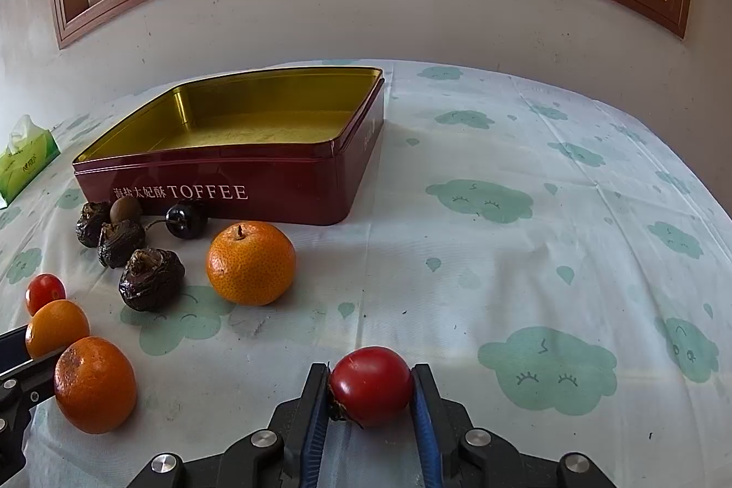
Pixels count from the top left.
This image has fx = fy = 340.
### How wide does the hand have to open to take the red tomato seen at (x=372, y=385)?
The red tomato seen at (x=372, y=385): about 27 millimetres.

